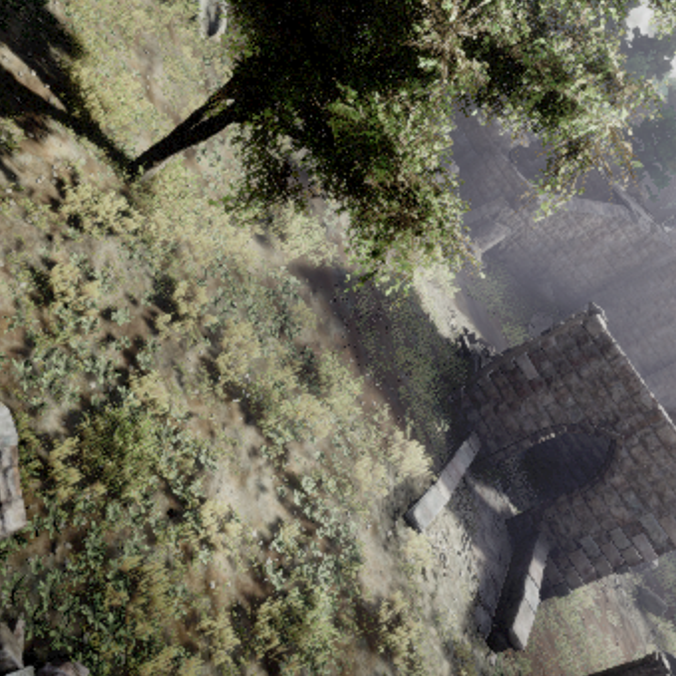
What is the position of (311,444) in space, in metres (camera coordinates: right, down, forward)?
(-0.57, 2.01, 12.90)

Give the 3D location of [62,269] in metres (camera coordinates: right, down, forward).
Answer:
(-4.13, -1.06, 9.24)

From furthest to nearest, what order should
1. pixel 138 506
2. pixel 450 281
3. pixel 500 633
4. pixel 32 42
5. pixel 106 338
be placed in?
pixel 450 281, pixel 500 633, pixel 32 42, pixel 106 338, pixel 138 506

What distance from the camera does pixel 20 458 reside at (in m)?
7.82

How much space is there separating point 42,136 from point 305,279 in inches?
278

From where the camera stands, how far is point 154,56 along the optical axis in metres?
14.4

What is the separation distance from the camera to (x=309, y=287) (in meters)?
15.5

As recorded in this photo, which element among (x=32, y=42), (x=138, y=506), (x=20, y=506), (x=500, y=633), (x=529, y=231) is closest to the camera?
(x=20, y=506)

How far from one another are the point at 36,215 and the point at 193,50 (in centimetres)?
933

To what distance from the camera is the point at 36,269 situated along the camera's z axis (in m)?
9.10

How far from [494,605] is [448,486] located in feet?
9.95

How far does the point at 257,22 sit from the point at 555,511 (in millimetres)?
15590

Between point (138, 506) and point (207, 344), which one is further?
point (207, 344)

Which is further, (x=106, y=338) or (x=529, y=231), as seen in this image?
(x=529, y=231)

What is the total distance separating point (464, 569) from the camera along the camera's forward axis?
597 inches

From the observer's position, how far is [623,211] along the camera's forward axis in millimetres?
32278

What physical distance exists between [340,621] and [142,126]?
10.2 meters

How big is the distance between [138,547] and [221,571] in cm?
163

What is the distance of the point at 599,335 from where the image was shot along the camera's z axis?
17538mm

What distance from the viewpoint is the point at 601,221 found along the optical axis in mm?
31963

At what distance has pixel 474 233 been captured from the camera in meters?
30.7

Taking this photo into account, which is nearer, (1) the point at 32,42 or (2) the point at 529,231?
(1) the point at 32,42

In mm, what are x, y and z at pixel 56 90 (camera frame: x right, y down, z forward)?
(-5153, -4541, 10871)
